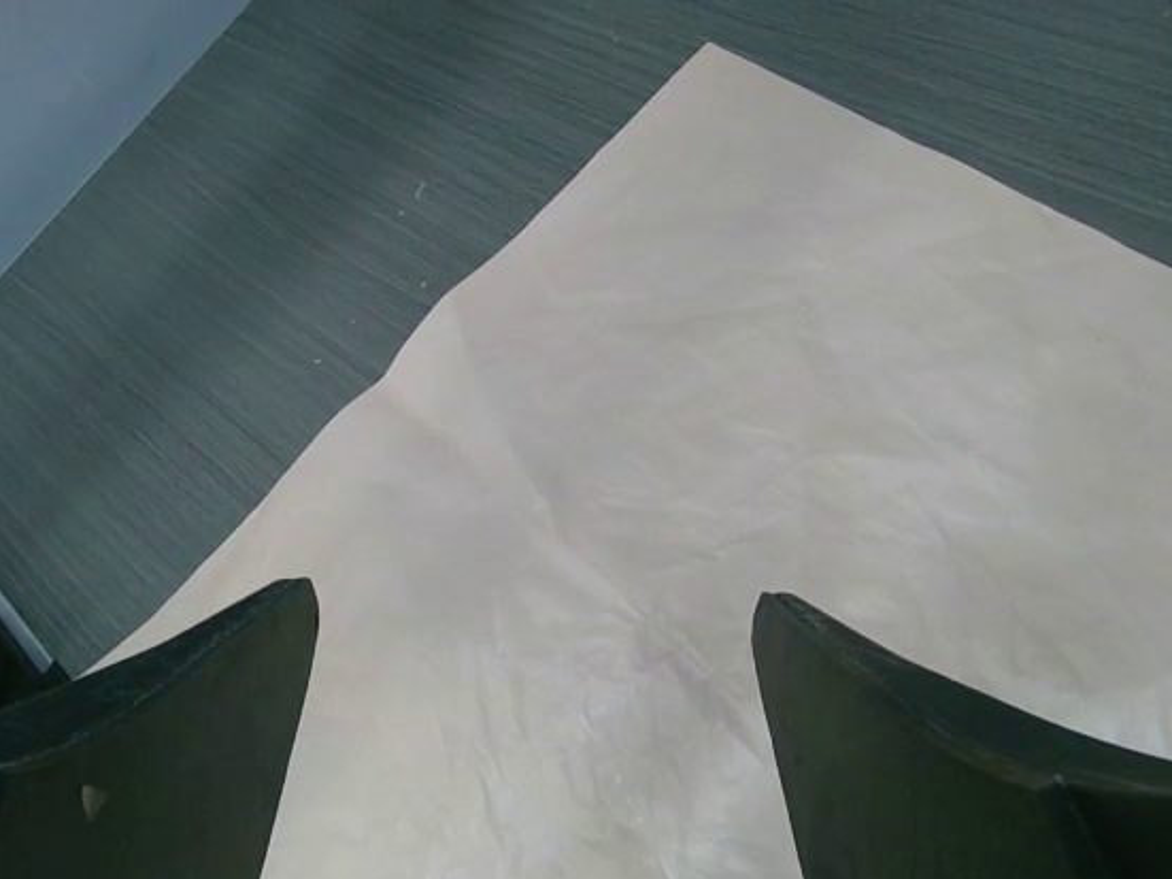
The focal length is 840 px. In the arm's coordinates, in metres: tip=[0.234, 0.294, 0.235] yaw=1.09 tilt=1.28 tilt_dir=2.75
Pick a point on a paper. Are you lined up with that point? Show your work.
Paper: pixel (785, 352)
Where the gripper would land if it went straight down: (692, 748)
Error right in the image ~ 0.055 m
Error up in the image ~ 0.176 m
Image right, in the arm's axes = (cos(yaw), sin(yaw)) = (cos(1.09), sin(1.09)) = (0.462, 0.887)
Image up, in the arm's axes = (-sin(yaw), cos(yaw)) = (-0.887, 0.462)
Move = error right * image right + error up * image up = 0.055 * (0.462, 0.887) + 0.176 * (-0.887, 0.462) = (-0.131, 0.130) m
New position = tip + move = (0.234, 0.294) + (-0.131, 0.130) = (0.103, 0.424) m
Length of the move = sqrt((-0.131)**2 + 0.130**2) = 0.185 m
Lined up (within 0.02 m)? 0.185 >= 0.02, so no
